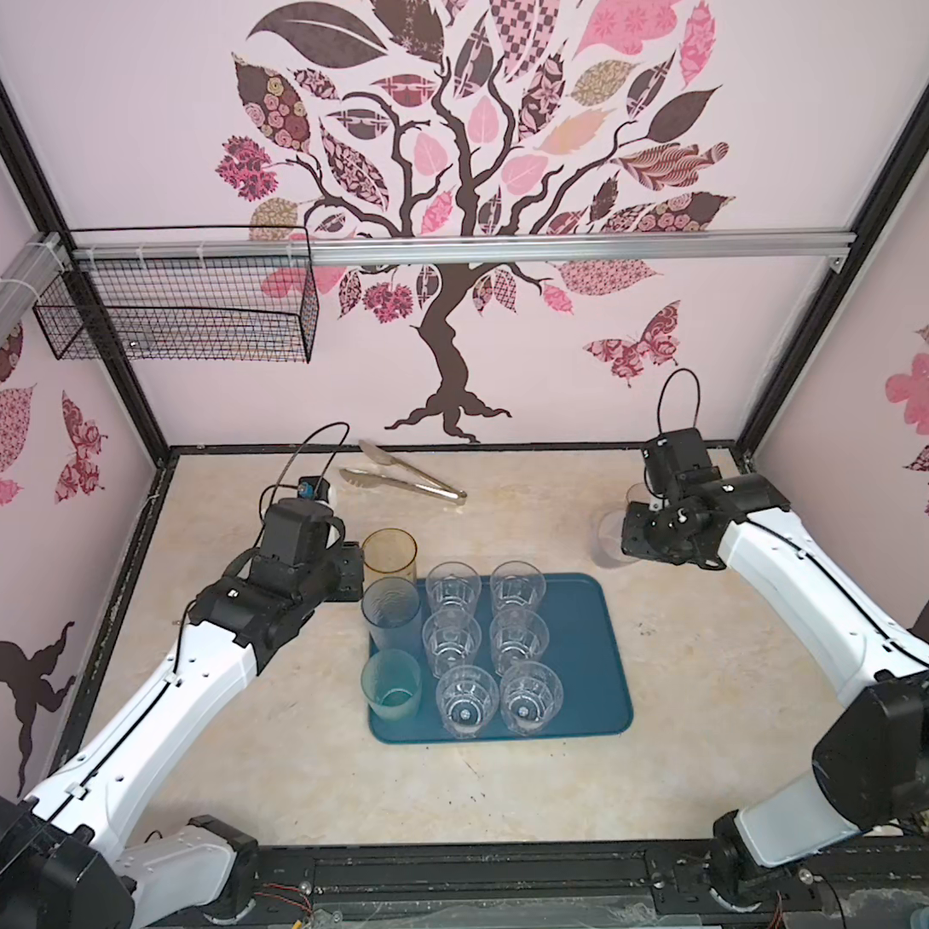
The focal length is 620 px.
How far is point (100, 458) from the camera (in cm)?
104.7
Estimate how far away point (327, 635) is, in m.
0.979
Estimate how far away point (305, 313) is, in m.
0.830
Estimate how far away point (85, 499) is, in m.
1.022
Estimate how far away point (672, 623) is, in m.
0.996
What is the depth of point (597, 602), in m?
1.001
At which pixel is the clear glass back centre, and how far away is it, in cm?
(531, 695), 89.8 cm
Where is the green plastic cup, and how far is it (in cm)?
(391, 678), 86.8 cm
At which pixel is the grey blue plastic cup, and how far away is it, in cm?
(390, 607), 92.1 cm
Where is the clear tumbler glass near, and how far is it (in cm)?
(515, 635), 94.5 cm
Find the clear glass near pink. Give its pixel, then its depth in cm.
(452, 586), 101.1 cm
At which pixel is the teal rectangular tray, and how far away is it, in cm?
(516, 655), 94.0 cm
